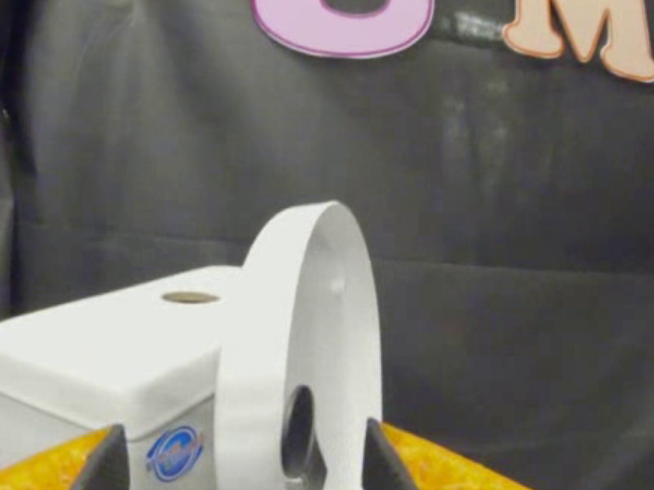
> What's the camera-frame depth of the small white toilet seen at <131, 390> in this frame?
0.205 m
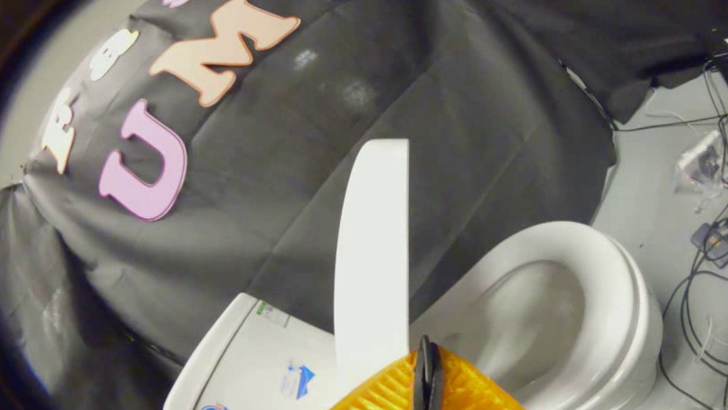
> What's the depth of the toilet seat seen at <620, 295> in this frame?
0.162 m
